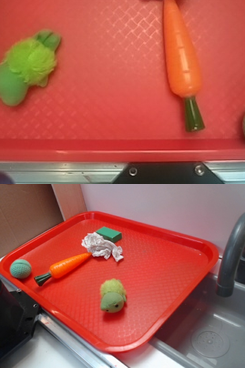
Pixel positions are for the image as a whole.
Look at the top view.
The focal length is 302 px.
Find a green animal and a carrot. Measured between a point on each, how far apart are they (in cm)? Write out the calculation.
Green animal: pixel (25, 67), depth ≈ 24.8 cm
Carrot: pixel (182, 55), depth ≈ 26.1 cm
Gap in the image plane ≈ 13.2 cm
Depth gap = 26.1 - 24.8 = 1.3 cm
Total distance = √(gap in the image plane² + depth gap²) = √(13.2² + 1.3²) = 13.3 cm
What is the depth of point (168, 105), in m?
0.28
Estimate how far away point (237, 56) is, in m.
0.29
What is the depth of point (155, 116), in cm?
28.0
